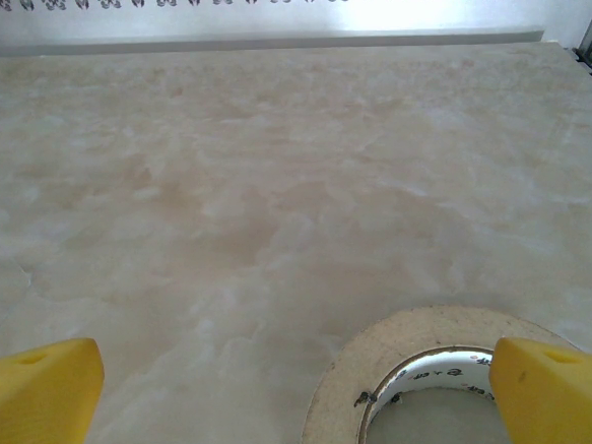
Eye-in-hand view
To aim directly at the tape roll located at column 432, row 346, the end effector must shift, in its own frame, down.
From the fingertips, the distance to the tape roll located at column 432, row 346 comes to 7.6 cm.
